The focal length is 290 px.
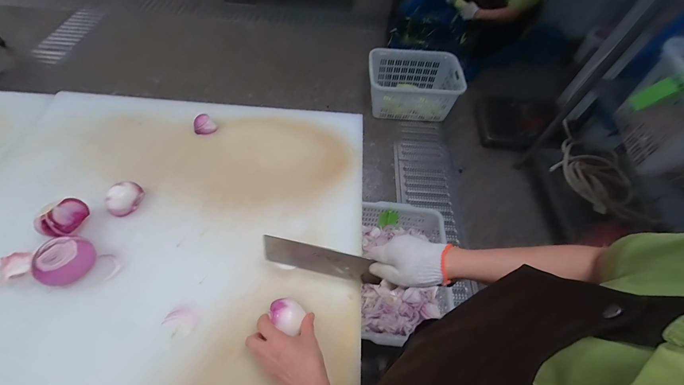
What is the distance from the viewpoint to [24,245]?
1.734 feet

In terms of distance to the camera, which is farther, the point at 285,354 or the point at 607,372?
the point at 285,354

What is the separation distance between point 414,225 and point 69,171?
96.9 cm

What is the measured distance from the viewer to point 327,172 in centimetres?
68.2

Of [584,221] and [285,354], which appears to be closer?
[285,354]

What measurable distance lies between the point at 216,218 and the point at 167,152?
206mm

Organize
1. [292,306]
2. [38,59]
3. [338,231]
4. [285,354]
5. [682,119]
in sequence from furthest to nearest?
[38,59] → [682,119] → [338,231] → [292,306] → [285,354]

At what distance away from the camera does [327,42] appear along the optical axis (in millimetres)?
1763

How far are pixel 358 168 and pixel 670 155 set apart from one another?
0.96 metres

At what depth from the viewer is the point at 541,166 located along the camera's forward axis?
1.52 m

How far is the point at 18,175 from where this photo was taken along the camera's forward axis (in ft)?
1.98

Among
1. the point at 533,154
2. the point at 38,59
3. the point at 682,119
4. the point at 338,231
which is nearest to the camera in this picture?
the point at 338,231

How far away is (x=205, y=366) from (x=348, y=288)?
10.31 inches

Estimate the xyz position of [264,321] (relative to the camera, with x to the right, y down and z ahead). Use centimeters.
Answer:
(-11.8, 19.5, 44.3)

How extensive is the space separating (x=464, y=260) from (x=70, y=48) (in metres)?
2.81

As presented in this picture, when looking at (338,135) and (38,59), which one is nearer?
(338,135)

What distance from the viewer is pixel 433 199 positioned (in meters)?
1.58

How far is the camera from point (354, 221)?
0.62 metres

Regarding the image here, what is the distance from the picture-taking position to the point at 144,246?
0.55 metres

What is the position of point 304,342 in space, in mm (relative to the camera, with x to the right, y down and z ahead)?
(-56, 219, 427)

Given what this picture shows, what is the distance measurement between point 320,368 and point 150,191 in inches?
19.34

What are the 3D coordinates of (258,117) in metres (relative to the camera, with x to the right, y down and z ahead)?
(-0.211, -0.189, 0.736)

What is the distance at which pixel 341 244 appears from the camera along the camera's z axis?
610 millimetres
